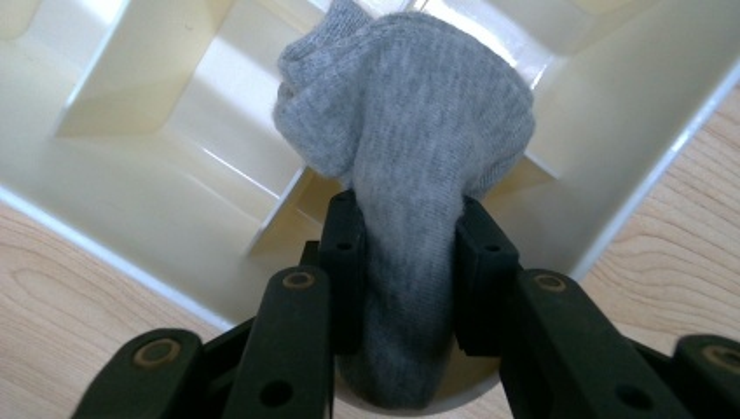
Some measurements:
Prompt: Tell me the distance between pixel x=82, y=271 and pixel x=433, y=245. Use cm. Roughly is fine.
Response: 15

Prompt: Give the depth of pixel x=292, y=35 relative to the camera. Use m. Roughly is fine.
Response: 0.14

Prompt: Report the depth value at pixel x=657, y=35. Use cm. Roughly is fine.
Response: 10

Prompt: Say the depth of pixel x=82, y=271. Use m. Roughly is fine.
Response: 0.15

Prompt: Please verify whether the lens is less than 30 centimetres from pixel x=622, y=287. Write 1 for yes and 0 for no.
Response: 1

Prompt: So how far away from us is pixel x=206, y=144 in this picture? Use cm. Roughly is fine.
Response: 14

